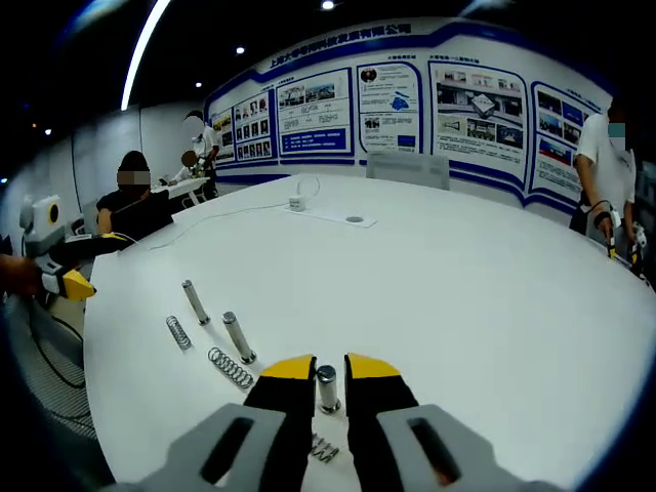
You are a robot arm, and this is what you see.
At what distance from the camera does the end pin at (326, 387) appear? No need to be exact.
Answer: The end pin at (326, 387) sits about 11 cm away.
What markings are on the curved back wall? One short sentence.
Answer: It has blue-bordered panels with photos and Chinese text.
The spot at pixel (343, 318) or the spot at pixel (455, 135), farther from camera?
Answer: The spot at pixel (455, 135) is the more distant one.
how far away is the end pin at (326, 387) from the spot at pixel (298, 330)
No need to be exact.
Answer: Best guess: 11 cm.
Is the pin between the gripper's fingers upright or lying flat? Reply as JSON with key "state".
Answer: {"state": "upright"}
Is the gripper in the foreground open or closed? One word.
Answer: Closed
